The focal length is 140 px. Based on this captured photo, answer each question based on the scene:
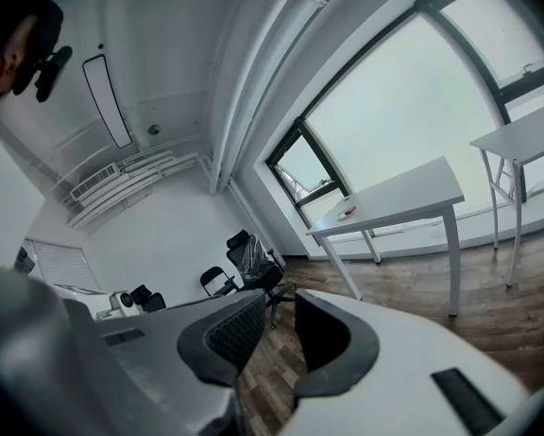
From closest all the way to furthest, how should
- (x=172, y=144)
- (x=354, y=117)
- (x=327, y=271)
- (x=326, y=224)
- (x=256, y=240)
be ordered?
(x=326, y=224) → (x=354, y=117) → (x=327, y=271) → (x=256, y=240) → (x=172, y=144)

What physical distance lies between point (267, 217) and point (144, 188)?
2552 millimetres

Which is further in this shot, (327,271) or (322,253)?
(322,253)

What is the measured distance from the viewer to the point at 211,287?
239.9 cm

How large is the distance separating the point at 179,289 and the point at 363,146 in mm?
3419

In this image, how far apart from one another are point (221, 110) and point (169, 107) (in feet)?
2.96

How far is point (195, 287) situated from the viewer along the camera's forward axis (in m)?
2.31

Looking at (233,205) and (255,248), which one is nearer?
(255,248)

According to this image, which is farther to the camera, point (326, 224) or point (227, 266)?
point (227, 266)

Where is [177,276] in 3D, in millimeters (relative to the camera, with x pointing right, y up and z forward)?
(-1723, -1062, 2234)

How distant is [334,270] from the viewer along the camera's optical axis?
1635mm

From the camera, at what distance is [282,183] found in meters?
2.30

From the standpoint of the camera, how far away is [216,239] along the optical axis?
266.4 centimetres

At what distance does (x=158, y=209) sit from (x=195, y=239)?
0.96 metres

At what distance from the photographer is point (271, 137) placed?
5.283ft

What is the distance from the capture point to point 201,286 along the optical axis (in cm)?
235.1

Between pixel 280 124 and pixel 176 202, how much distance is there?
2.36 metres

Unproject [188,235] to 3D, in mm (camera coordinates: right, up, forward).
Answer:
(-1571, -339, 2476)

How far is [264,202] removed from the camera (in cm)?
247.1

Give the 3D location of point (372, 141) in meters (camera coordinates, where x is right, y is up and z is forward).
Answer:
(0.949, 0.727, 1.082)

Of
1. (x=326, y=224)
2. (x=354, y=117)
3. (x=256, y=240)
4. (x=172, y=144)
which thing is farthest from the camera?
(x=172, y=144)

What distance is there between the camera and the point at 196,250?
8.132ft

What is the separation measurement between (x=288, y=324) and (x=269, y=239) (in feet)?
5.20
